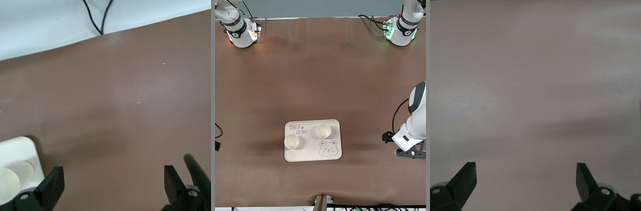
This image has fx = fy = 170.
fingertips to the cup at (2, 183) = 40.4 cm
